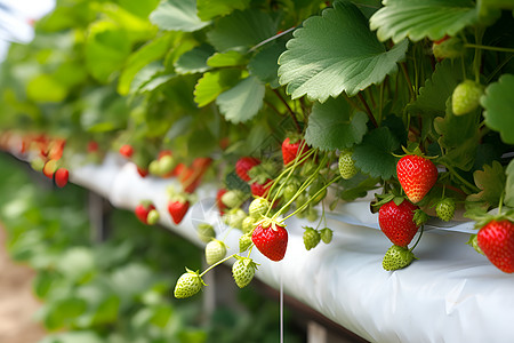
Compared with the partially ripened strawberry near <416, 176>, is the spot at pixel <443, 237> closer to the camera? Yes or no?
No.

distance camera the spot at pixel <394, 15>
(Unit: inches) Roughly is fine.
21 inches.

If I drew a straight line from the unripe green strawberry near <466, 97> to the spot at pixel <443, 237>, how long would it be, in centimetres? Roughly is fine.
21 centimetres.

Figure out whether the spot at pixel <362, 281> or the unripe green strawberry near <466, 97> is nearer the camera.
The unripe green strawberry near <466, 97>.

